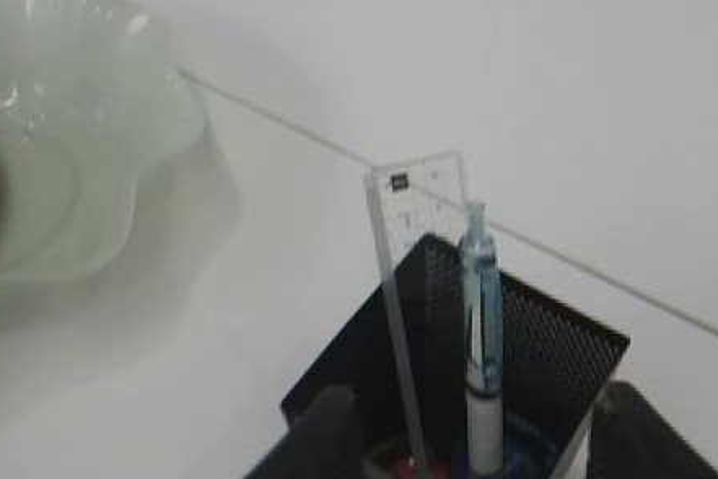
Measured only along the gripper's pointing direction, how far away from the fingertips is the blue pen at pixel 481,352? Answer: 0.106 m
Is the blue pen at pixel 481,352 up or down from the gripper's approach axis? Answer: down
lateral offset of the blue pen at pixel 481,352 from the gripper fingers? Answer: right by 0.004 m
